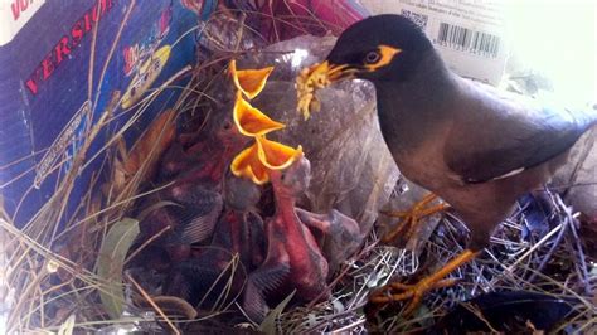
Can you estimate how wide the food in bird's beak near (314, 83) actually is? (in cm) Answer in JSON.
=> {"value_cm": 1.1}
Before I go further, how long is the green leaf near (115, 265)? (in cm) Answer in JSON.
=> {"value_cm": 4.4}
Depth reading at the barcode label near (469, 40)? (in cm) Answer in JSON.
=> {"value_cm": 56.0}
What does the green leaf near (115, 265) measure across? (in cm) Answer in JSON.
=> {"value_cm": 1.2}
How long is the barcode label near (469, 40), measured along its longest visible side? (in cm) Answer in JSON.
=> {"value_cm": 3.0}
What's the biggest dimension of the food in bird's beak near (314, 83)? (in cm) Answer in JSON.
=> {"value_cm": 2.4}
